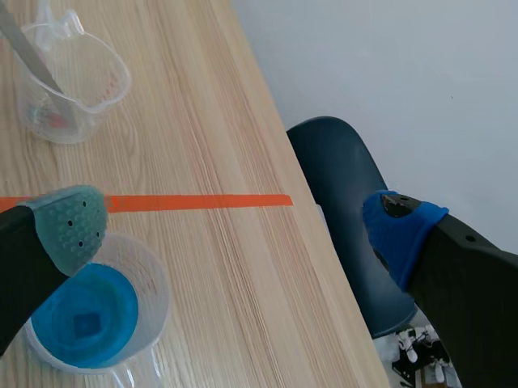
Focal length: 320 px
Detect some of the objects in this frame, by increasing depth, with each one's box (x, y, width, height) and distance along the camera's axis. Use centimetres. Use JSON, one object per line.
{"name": "metal spatula", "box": [0, 0, 74, 127], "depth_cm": 25.3}
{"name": "blue liquid", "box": [32, 264, 106, 105], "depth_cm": 26.7}
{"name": "clear plastic measuring cup", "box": [25, 233, 145, 155], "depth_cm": 28.5}
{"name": "clear plastic measuring cup", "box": [15, 8, 116, 136], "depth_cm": 34.0}
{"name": "orange tape strip", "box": [0, 195, 293, 18], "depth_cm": 34.1}
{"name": "dark blue chair", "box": [287, 117, 128, 221], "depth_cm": 63.6}

